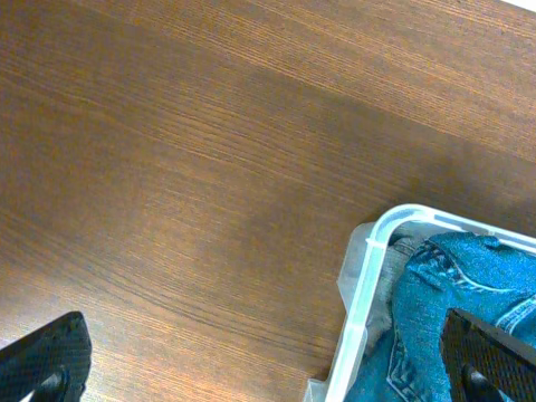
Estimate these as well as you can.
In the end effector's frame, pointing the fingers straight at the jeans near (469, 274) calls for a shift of 134 mm right and 76 mm down.
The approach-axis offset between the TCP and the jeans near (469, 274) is 123 mm.
